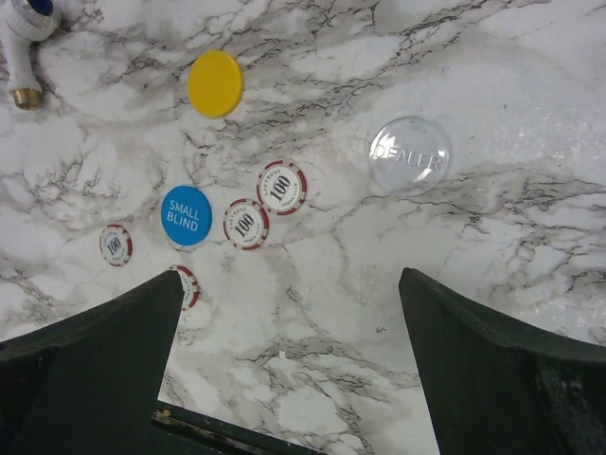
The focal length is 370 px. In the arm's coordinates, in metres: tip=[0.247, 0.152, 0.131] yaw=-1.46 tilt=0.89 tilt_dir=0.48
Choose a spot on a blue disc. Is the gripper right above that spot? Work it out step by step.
Blue disc: at (186, 213)
Going straight down, the gripper lands at: (366, 247)
Gap right in the image ≈ -0.150 m
Gap up in the image ≈ 0.023 m
Image right, in the arm's axes = (cos(yaw), sin(yaw)) = (cos(-1.46), sin(-1.46)) = (0.111, -0.994)
Image up, in the arm's axes = (-sin(yaw), cos(yaw)) = (0.994, 0.111)
Move = gap right × image right + gap up × image up = -0.150 × (0.111, -0.994) + 0.023 × (0.994, 0.111) = (0.006, 0.152) m
Target = tip + move = (0.247, 0.152) + (0.006, 0.152) = (0.253, 0.304) m
Length of the move = √(0.006² + 0.152²) = 0.152 m
Lined up (within 0.02 m)? 0.152 ≥ 0.02, so no
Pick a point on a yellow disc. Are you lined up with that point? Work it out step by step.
Yellow disc: at (215, 82)
Going straight down, the gripper lands at: (366, 247)
Gap right in the image ≈ -0.116 m
Gap up in the image ≈ 0.125 m
Image right, in the arm's axes = (cos(yaw), sin(yaw)) = (cos(-1.46), sin(-1.46)) = (0.111, -0.994)
Image up, in the arm's axes = (-sin(yaw), cos(yaw)) = (0.994, 0.111)
Move = gap right × image right + gap up × image up = -0.116 × (0.111, -0.994) + 0.125 × (0.994, 0.111) = (0.111, 0.129) m
Target = tip + move = (0.247, 0.152) + (0.111, 0.129) = (0.358, 0.281) m
Length of the move = √(0.111² + 0.129²) = 0.170 m
Lined up (within 0.02 m)? 0.170 ≥ 0.02, so no
